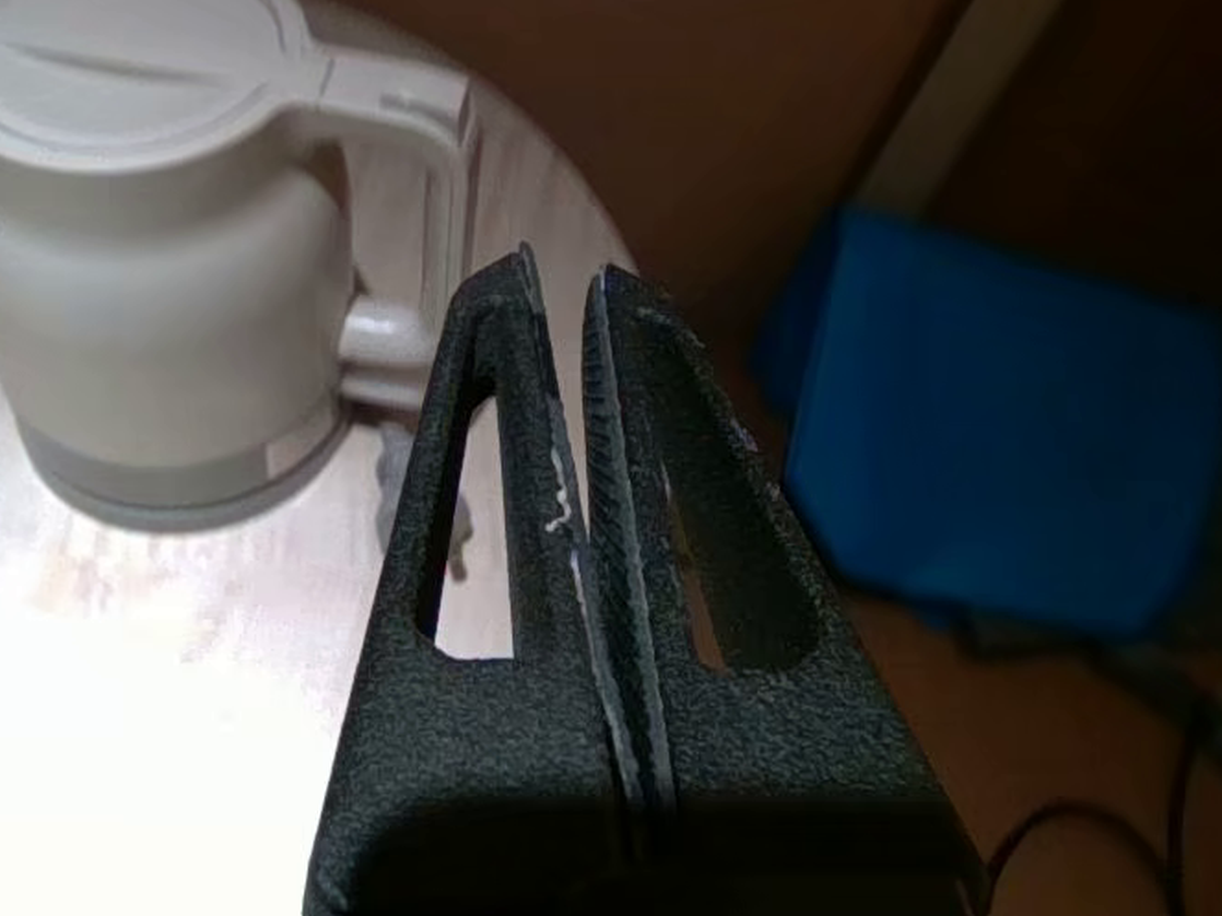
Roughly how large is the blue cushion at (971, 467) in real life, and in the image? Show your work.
Actual size ≈ 23.7 cm
Opposite edges: (931, 602), (1032, 264)
Apparent size = √((1032 − 931)² + (602 − 264)²) = 353 px
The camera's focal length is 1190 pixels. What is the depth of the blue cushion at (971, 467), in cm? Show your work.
Distance from the camera = focal length × actual size / apparent size = 1190 × 23.7 / 353 = 79.9 cm
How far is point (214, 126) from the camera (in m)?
0.346
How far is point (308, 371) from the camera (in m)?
0.421
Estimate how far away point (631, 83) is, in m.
0.816
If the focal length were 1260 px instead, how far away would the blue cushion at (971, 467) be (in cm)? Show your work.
Distance from the camera = focal length × actual size / apparent size = 1260 × 23.7 / 353 = 84.6 cm
